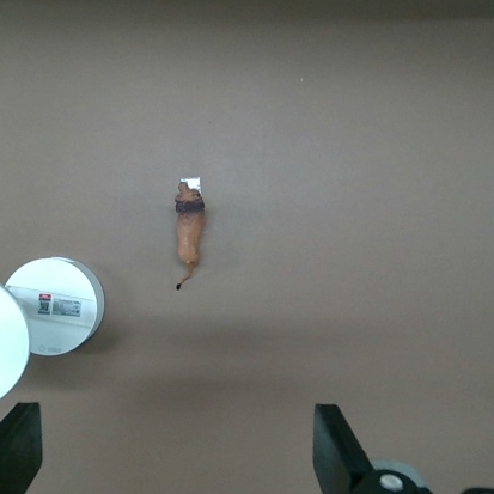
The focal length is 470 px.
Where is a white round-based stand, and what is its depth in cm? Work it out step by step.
Position in the image: (59, 293)
Edge pixels: (42, 258), (77, 346)
Apparent size = sqrt((77 - 42)^2 + (346 - 258)^2) = 95 px
Actual size ≈ 11.2 cm
Distance from the camera = focal length * actual size / apparent size = 470 * 11.2 / 95 = 55.4 cm
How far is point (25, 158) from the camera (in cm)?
58.2
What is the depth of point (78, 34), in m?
0.581
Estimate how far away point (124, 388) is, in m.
0.583
